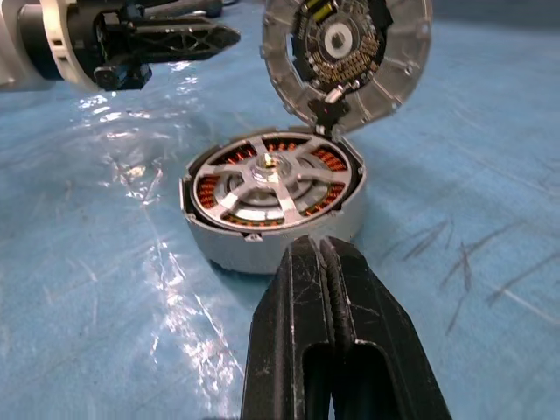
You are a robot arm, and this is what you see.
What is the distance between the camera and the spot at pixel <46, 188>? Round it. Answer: 10 inches
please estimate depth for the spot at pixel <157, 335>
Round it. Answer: 6 inches
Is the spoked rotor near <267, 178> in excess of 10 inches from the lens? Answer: No
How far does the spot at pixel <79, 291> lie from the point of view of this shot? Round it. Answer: 7 inches
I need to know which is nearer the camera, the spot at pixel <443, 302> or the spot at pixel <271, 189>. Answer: The spot at pixel <443, 302>
